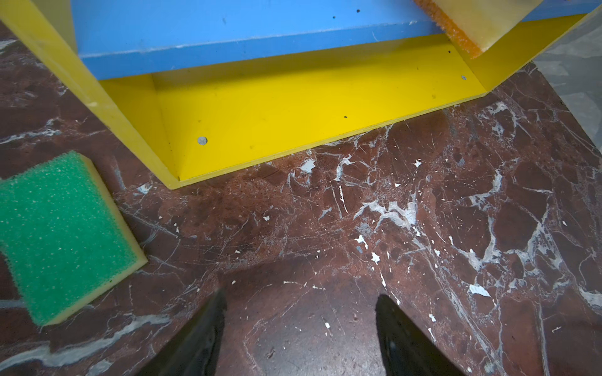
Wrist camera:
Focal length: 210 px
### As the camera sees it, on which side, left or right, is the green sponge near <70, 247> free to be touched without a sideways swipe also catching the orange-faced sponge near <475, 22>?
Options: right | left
left

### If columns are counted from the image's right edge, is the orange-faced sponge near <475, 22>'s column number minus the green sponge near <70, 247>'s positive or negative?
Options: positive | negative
negative

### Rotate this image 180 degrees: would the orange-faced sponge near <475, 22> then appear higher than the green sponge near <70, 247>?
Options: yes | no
no

